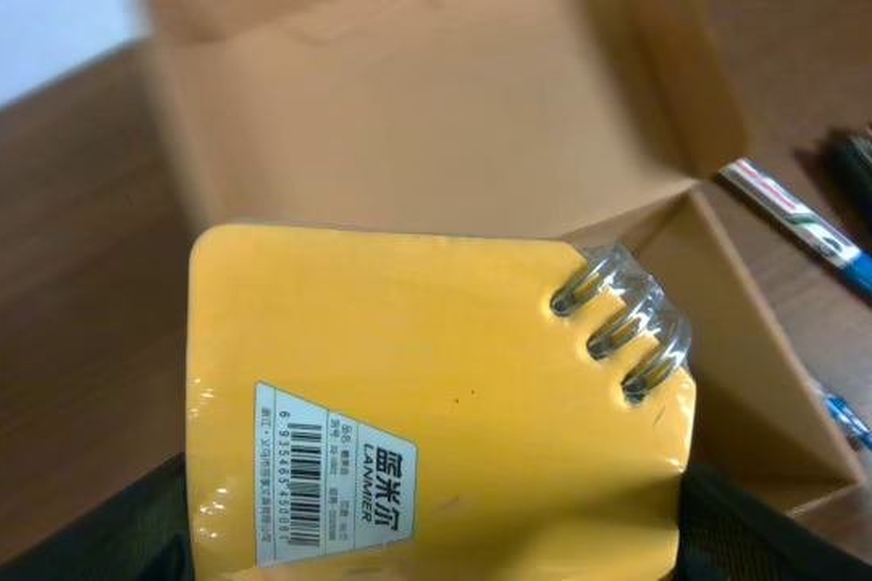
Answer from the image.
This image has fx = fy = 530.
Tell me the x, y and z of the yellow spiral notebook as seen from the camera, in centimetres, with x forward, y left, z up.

[7.9, -0.1, -1.6]

